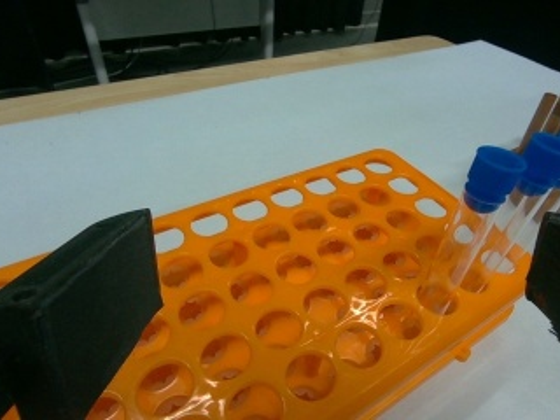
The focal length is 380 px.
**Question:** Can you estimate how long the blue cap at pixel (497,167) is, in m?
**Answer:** My estimate is 0.023 m.

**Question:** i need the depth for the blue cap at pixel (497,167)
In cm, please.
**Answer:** 12.3 cm.

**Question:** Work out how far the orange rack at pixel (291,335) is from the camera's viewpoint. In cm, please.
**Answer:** That's 15.2 cm.

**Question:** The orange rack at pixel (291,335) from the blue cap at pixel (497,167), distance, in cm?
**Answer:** Straight line: 9.8 cm.

